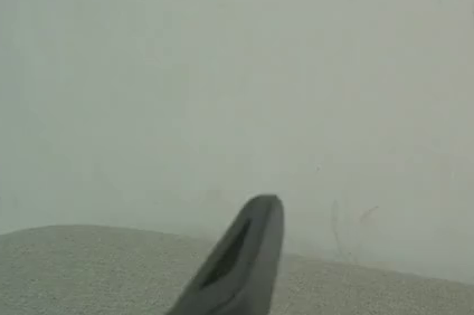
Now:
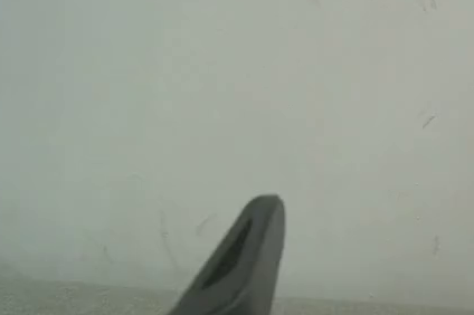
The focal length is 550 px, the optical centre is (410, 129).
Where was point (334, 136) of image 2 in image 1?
out of view
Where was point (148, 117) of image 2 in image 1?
[333, 120]
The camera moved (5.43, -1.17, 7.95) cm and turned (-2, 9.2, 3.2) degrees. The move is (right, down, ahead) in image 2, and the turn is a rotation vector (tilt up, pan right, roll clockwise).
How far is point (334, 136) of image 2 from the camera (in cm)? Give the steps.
In image 1: out of view, so can't triangulate
Estimated depth ≈ 48.9 cm
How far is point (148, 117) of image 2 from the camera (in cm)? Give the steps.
In image 1: (333, 120)
Lens distortion: small
Without the rotation = (333, 120) rotated by (2, -9.2, -3.2) degrees = (239, 107)
Shift in x = 239 - 148 = 91 px
Pixels from centre = 239 - 410 = -171 px
Depth = (focal length * move right - pixels from centre * move ahead) / shift = (550 * 5.43 - (-171) * 7.95) / 91 = (2986.5 - (-1359.45)) / 91 = 4345.95 / 91 = 47.8 cm
